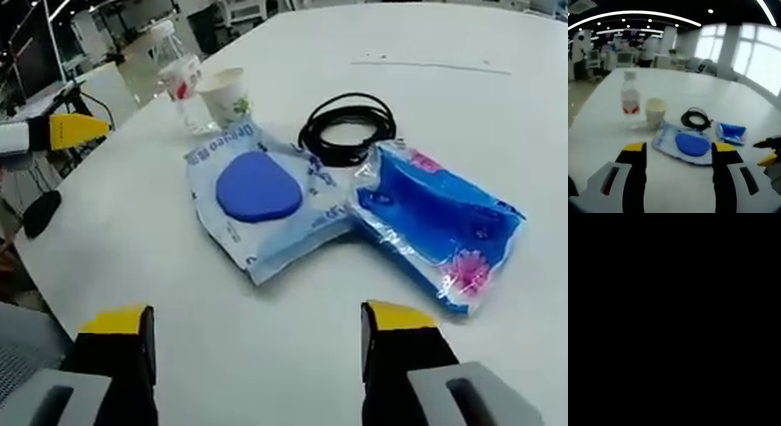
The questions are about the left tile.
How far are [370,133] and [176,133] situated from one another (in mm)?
302

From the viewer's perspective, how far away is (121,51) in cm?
447.9

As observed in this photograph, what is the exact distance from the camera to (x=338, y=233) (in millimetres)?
227

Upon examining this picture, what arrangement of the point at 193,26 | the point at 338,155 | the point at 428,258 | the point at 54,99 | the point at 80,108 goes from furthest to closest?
the point at 193,26 → the point at 80,108 → the point at 54,99 → the point at 338,155 → the point at 428,258

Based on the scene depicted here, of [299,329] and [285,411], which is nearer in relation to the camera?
[285,411]

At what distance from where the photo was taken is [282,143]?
1.077 feet

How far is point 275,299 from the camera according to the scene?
0.213 metres

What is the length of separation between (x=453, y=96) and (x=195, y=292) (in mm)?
387

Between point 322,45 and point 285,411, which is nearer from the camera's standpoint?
point 285,411

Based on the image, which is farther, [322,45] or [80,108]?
[80,108]

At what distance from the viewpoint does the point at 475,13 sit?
1.912 feet

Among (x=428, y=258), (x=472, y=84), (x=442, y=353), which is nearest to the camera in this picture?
(x=442, y=353)

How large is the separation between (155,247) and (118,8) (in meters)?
6.423

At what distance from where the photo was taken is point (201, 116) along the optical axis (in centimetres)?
40.5

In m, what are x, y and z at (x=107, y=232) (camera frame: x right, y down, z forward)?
(-0.216, 0.028, 0.316)

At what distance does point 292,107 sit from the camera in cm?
40.2

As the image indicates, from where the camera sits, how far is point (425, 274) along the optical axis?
180 mm

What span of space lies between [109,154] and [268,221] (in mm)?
391

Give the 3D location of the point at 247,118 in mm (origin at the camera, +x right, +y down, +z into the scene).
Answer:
(-45, -121, 361)

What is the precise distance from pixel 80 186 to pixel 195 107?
255mm

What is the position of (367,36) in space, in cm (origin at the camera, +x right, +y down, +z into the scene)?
(19.6, -38.6, 55.3)

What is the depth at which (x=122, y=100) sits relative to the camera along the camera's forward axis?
1.753 metres

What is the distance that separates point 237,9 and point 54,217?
9.733 feet
